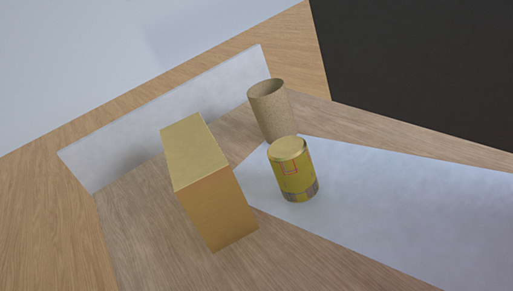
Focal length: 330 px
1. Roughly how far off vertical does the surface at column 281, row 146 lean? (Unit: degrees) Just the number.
90
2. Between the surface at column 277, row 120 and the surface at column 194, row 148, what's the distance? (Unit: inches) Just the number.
9.4
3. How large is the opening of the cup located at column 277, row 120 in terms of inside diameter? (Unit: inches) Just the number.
3.5
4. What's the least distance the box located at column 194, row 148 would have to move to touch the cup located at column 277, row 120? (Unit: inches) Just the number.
4.6
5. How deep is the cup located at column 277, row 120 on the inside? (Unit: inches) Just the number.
5.3
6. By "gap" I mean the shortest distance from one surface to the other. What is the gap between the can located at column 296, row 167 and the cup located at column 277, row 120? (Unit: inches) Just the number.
5.4
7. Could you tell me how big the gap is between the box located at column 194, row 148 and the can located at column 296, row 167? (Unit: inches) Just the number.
2.7
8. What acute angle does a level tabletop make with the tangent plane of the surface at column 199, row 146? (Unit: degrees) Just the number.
0
